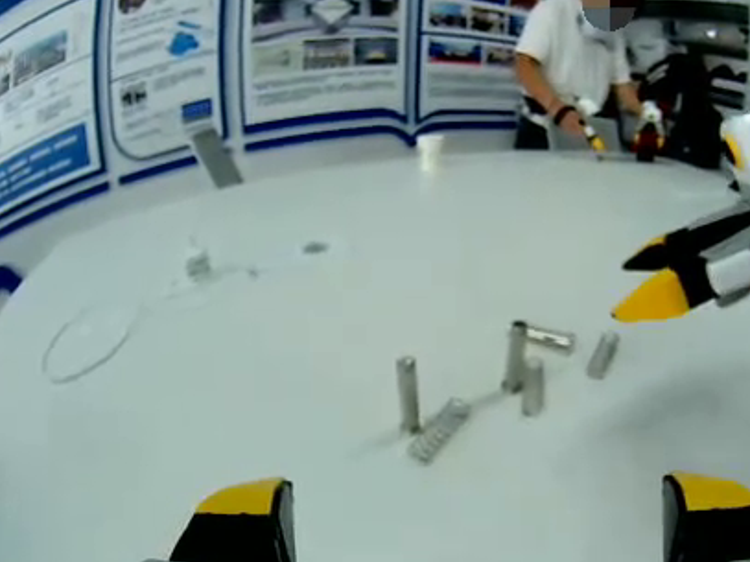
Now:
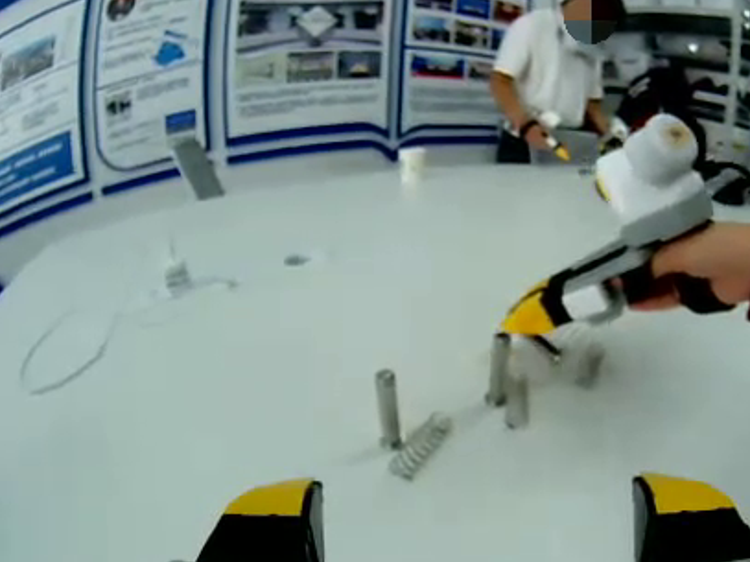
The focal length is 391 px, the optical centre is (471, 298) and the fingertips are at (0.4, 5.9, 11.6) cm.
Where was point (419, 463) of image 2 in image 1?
[437, 447]
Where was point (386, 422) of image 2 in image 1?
[405, 408]
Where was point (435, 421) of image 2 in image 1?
[453, 406]
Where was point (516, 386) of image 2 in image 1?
[533, 373]
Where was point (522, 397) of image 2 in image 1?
[538, 384]
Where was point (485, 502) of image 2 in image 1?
[500, 487]
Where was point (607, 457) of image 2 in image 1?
[621, 447]
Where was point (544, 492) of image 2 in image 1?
[558, 480]
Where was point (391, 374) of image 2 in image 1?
[412, 361]
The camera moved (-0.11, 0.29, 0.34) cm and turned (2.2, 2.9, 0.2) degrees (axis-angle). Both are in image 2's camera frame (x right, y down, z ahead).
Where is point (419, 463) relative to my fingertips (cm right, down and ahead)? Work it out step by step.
Same point in image 1: (437, 447)
Lens distortion: small
With the camera's turn undone = (437, 447) rotated by (-2.2, -2.9, -0.2) degrees = (417, 466)
Parallax in y = 466 − 463 = 3 px, too small to triangulate
Depth ≈ 23.0 cm
Right of the camera ≈ -3.2 cm
Down from the camera ≈ 10.4 cm
Offset = (right, down, depth) − fingertips = (-3.2, 10.4, 23.0) − (0.4, 5.9, 11.6) = (-3.6, 4.5, 11.4) cm
Would closing now pinch that exact spot? no
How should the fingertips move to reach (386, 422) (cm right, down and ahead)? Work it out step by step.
Same point in image 1: (405, 408)
Lens distortion: small
With the camera's turn undone = (405, 408) rotated by (-2.2, -2.9, -0.2) degrees = (384, 426)
Parallax in y = 426 − 422 = 4 px, too small to triangulate
Depth ≈ 22.7 cm
Right of the camera ≈ -5.2 cm
Down from the camera ≈ 7.6 cm
Offset = (right, down, depth) − fingertips = (-5.2, 7.6, 22.7) − (0.4, 5.9, 11.6) = (-5.6, 1.7, 11.1) cm
Would closing now pinch that exact spot? no
